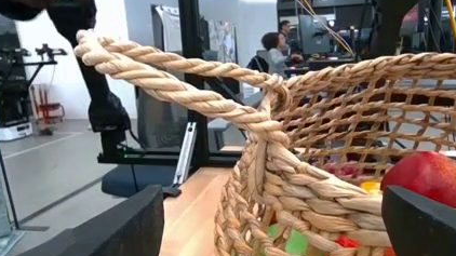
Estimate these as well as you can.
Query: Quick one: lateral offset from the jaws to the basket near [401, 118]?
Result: My estimate is 16.5 cm to the right.
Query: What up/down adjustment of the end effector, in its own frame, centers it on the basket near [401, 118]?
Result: The gripper should go 6.2 cm down.
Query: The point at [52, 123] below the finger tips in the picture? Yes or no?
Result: No.
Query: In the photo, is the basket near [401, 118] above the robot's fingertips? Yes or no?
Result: Yes.
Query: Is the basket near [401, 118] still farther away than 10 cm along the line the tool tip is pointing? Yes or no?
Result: yes
